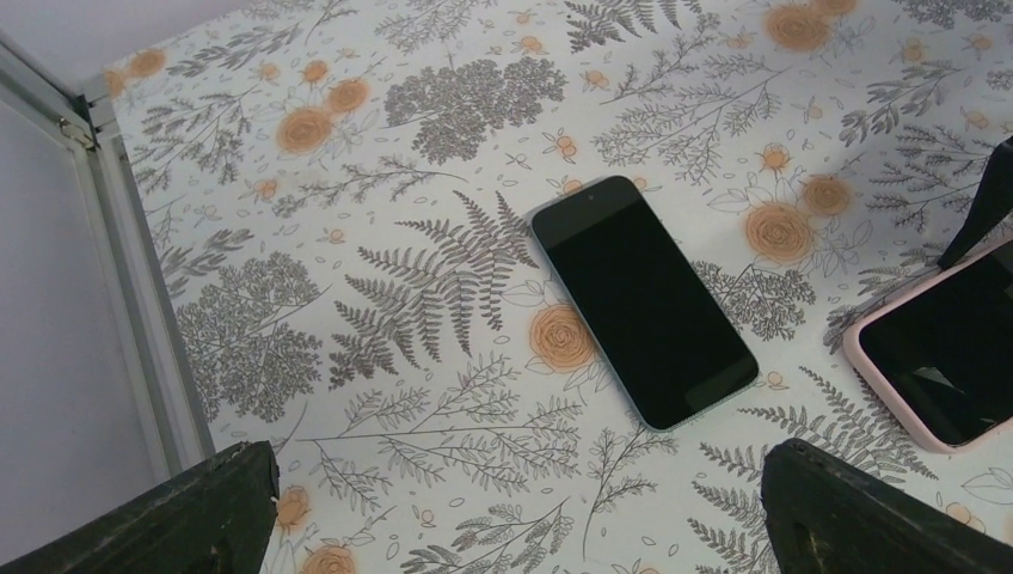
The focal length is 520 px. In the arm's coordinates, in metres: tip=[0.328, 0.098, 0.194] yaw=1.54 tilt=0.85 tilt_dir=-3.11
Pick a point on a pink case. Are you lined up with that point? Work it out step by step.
Pink case: pixel (855, 355)
Where the gripper would land, going straight down: (545, 498)
Error right in the image ≈ 0.170 m
Error up in the image ≈ 0.068 m
Image right, in the arm's axes = (cos(yaw), sin(yaw)) = (cos(1.54), sin(1.54)) = (0.031, 1.000)
Image up, in the arm's axes = (-sin(yaw), cos(yaw)) = (-1.000, 0.031)
Move = error right × image right + error up × image up = 0.170 × (0.031, 1.000) + 0.068 × (-1.000, 0.031) = (-0.063, 0.172) m
New position = tip + move = (0.328, 0.098) + (-0.063, 0.172) = (0.265, 0.270) m
Length of the move = √((-0.063)² + 0.172²) = 0.183 m
Lined up (within 0.02 m)? 0.183 ≥ 0.02, so no
